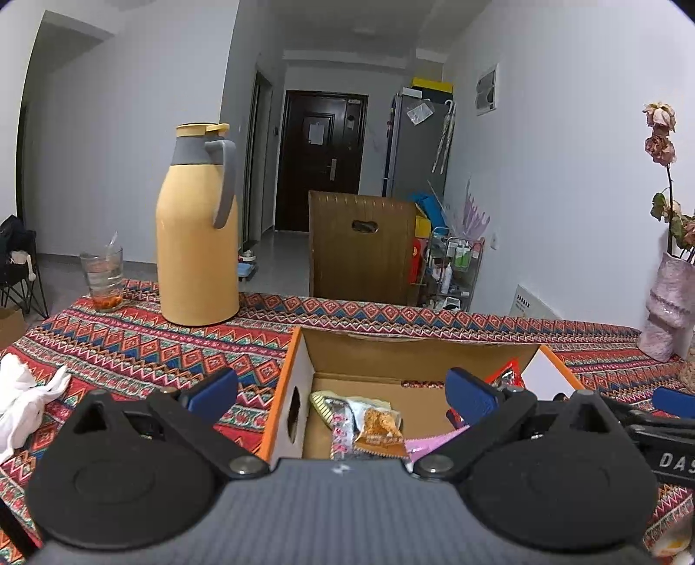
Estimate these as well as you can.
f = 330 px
Prompt: How far do you reckon point column 468, row 391 is from point column 293, row 407?
(1) 9 centimeters
(2) 2 centimeters
(3) 4 centimeters
(4) 20 centimeters
Response: (4) 20 centimeters

Prompt: Given point column 468, row 391 and point column 187, row 471, return the one closer to the camera.
(1) point column 468, row 391
(2) point column 187, row 471
Response: (2) point column 187, row 471

Prompt: I want to know how far point column 435, row 181 is from the camera.
(1) 492 centimeters
(2) 281 centimeters
(3) 160 centimeters
Response: (2) 281 centimeters

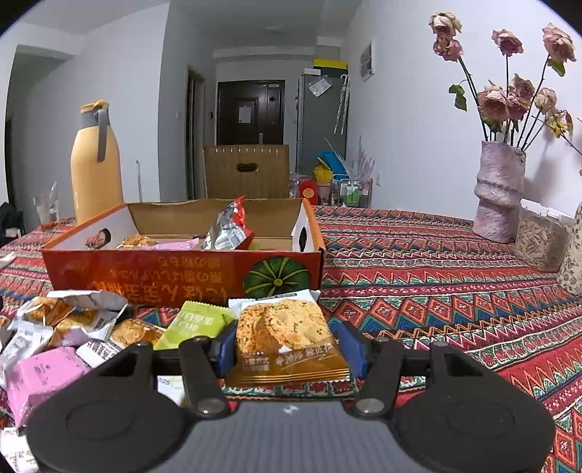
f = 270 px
Prompt: How far do you reckon point column 184, row 177 is from point column 158, row 160?
(1) 42 centimeters
(2) 313 centimeters
(3) 160 centimeters
(4) 82 centimeters
Response: (4) 82 centimeters

Prompt: Given point column 466, row 150 and point column 144, row 88, return the one closer to the camera.
(1) point column 144, row 88
(2) point column 466, row 150
Response: (2) point column 466, row 150

Prompt: I want to know how far point column 184, row 177 is from the camera.
(1) 324 centimeters
(2) 664 centimeters
Response: (1) 324 centimeters

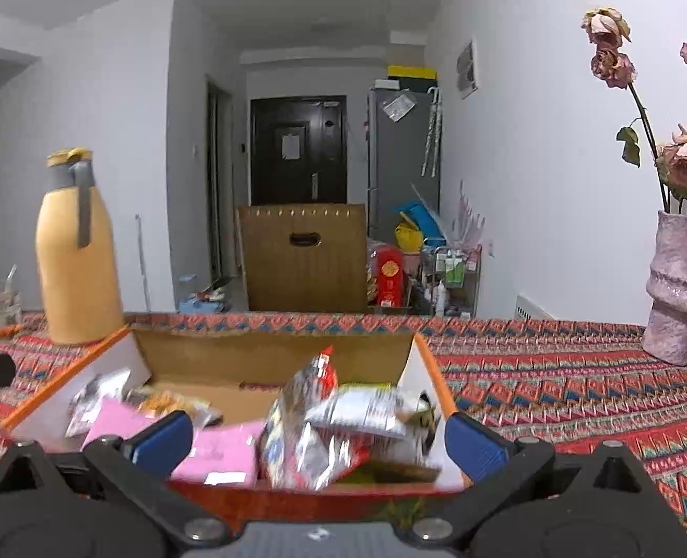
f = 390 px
Prompt: How far do you reckon point column 430, row 20 is from point column 338, row 177?
(1) 107 centimeters
(2) 230 centimeters
(3) 50 centimeters
Response: (2) 230 centimeters

Prompt: Given point column 595, row 268 and point column 430, row 20, return the one closer to the camera.
(1) point column 595, row 268
(2) point column 430, row 20
Response: (1) point column 595, row 268

Prompt: I want to know how far point column 303, row 249 is from the camera.
(1) 115 centimeters
(2) 59 centimeters
(3) 30 centimeters
Response: (1) 115 centimeters

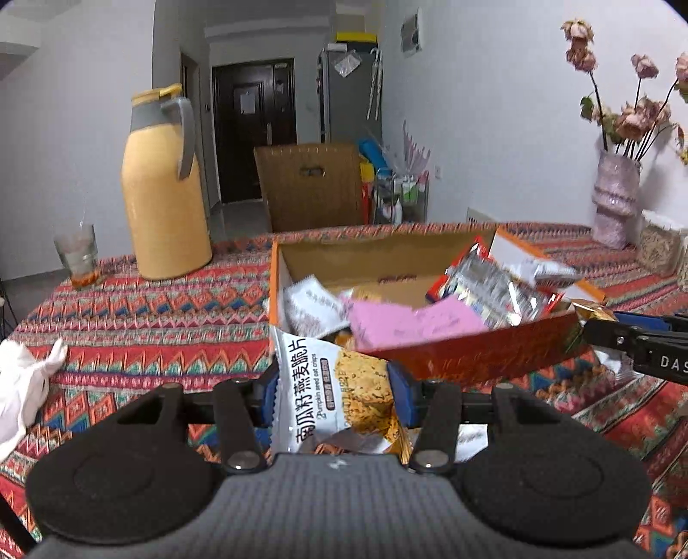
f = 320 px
Prompt: How far do you reckon point column 72, row 231 is from point column 468, row 86?
(1) 367 centimeters
(2) 171 centimeters
Response: (2) 171 centimeters

Prompt: Given point column 491, row 263 and point column 196, row 69, return the one closer to the camera.
(1) point column 196, row 69
(2) point column 491, row 263
Response: (2) point column 491, row 263

Prompt: I want to know how far point column 447, row 44 is from the camera.
(1) 250 centimeters
(2) 136 centimeters
(3) 461 centimeters
Response: (2) 136 centimeters

